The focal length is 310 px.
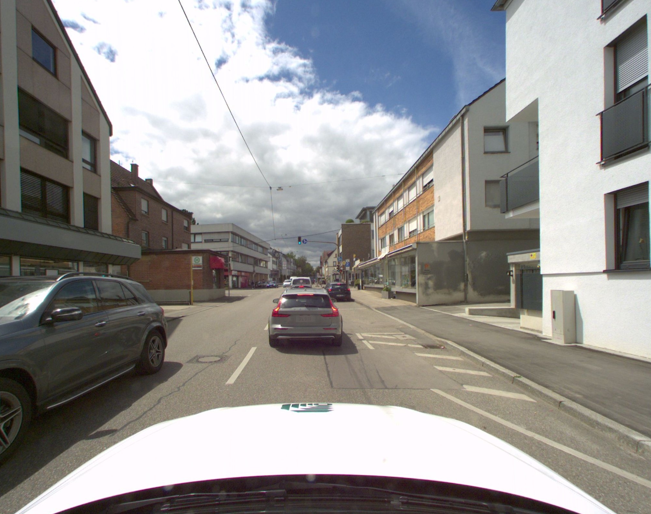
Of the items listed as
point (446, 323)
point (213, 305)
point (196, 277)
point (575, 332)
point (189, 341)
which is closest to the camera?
point (575, 332)

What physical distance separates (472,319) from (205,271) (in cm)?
2065

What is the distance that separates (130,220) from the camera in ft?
84.7

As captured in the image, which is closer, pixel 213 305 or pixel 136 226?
pixel 213 305

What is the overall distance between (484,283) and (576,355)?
11.7 m

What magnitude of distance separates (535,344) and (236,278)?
200 ft

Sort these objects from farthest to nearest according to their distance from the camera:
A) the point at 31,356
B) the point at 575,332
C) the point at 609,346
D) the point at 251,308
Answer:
the point at 251,308 > the point at 575,332 > the point at 609,346 > the point at 31,356

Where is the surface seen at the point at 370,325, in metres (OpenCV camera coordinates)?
(1.65, 2.51, 11.62)

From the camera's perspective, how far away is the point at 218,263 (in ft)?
86.4

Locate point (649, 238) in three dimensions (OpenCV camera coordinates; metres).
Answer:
(5.73, -0.30, 6.08)

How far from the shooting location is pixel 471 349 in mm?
6930

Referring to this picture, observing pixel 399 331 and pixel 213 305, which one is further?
pixel 213 305

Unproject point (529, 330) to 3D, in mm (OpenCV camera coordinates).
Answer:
(5672, 2066, 9086)

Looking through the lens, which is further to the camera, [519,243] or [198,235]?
[198,235]

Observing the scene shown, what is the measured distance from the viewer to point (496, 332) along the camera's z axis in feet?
29.4

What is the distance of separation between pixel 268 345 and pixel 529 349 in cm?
585

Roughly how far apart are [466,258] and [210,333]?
13478 millimetres

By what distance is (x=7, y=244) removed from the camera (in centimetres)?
972

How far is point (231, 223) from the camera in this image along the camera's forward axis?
58.6 meters

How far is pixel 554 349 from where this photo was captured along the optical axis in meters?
6.84

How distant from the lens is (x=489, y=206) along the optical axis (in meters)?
17.0

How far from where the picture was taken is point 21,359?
272 cm

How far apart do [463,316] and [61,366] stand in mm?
12572
